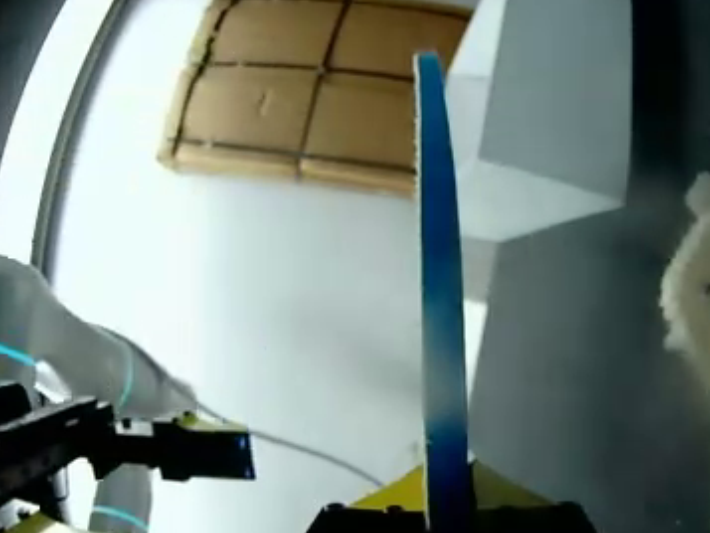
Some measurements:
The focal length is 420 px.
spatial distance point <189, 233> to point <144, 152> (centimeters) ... 45.4
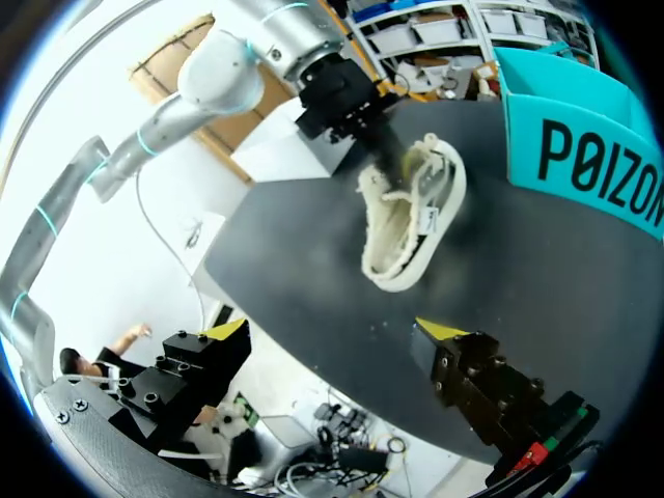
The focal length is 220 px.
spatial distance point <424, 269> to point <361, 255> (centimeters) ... 10.6
